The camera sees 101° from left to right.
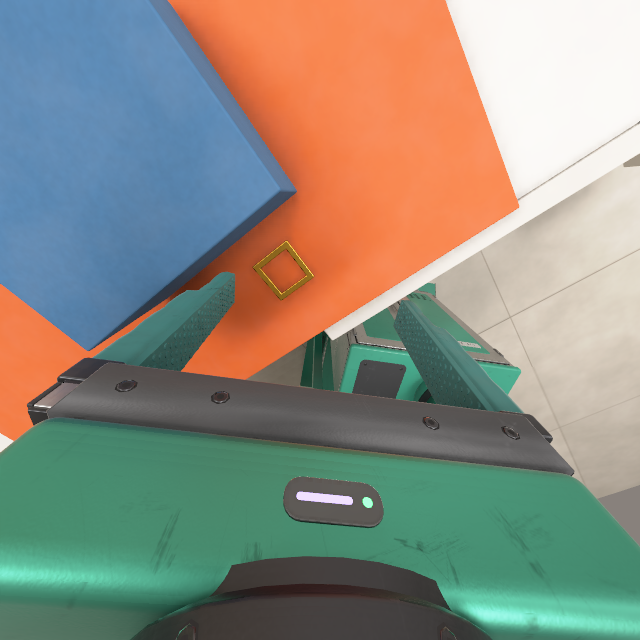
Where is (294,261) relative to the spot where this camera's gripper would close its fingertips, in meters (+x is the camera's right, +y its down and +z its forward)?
(-0.030, -0.057, 0.118)

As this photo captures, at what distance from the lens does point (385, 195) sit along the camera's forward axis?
293 mm

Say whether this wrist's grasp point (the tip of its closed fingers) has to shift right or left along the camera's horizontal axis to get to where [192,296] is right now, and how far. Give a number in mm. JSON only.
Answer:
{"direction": "left", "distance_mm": 70}

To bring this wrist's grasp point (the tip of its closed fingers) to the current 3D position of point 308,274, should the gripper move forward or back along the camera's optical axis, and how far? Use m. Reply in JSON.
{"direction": "forward", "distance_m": 0.122}

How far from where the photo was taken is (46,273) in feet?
0.66

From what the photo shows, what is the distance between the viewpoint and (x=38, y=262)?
197mm

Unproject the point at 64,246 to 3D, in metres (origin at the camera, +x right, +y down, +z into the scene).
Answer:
(-0.186, -0.053, 0.191)

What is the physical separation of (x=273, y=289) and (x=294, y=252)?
0.181 ft

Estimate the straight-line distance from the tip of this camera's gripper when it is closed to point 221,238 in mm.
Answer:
84

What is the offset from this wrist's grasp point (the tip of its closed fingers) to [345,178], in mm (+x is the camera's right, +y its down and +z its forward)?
(29, -139, 78)

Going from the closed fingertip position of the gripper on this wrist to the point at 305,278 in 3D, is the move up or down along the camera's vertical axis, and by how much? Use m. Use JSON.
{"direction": "up", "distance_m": 0.037}

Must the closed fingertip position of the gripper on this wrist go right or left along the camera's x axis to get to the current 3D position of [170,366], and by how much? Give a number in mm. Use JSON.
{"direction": "left", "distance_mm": 64}

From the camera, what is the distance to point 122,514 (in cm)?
4.3

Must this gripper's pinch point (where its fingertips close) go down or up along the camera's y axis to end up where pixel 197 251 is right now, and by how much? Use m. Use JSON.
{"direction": "up", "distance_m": 0.035}

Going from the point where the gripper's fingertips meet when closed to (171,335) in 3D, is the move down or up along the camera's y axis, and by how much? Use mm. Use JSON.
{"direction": "down", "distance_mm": 22}

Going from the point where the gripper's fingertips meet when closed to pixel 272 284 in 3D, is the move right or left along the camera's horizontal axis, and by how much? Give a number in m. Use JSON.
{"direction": "left", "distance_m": 0.059}

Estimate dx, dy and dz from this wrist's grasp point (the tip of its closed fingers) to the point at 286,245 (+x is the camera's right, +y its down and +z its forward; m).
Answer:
(-0.038, -0.074, 0.107)

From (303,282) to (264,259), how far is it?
0.181 ft

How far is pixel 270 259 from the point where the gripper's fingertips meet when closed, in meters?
0.14

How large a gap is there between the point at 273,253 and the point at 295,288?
0.05 meters
